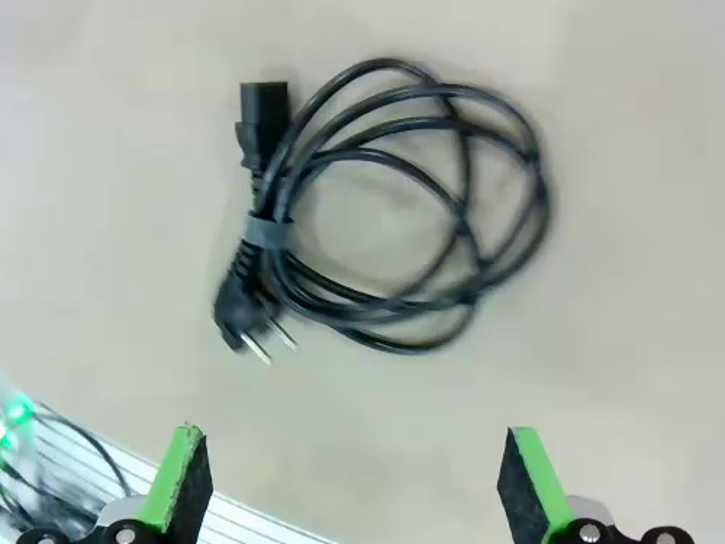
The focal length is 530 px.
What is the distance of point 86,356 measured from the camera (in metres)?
0.324

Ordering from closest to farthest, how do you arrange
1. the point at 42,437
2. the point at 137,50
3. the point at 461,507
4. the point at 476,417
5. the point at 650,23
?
the point at 650,23 < the point at 137,50 < the point at 476,417 < the point at 461,507 < the point at 42,437

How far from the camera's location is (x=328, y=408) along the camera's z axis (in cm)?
30.5

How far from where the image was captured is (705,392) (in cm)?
26.4

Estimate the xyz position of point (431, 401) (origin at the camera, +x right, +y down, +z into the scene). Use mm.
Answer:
(40, 73, 293)

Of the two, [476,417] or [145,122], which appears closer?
[145,122]

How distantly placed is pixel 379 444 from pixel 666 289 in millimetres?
189

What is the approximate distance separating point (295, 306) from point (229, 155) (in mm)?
86

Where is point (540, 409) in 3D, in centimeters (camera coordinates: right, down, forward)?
(10.3, 7.7, 28.4)

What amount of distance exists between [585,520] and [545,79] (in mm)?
199

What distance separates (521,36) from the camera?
0.738 feet

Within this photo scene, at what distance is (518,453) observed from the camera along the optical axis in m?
0.123

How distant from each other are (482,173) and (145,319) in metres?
0.214

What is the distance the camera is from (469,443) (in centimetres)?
29.9

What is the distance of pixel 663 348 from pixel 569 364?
2.24 inches

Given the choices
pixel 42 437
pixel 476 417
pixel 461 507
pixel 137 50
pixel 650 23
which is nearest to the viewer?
pixel 650 23

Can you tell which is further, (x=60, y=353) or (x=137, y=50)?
(x=60, y=353)

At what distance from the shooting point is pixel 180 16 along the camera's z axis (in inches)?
9.61

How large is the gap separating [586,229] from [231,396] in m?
0.227

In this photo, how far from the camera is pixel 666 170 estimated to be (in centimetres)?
23.2

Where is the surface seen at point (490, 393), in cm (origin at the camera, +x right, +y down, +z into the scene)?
(7.3, 6.8, 28.6)

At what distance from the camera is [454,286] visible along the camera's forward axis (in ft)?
0.872

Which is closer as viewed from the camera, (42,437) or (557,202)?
(557,202)
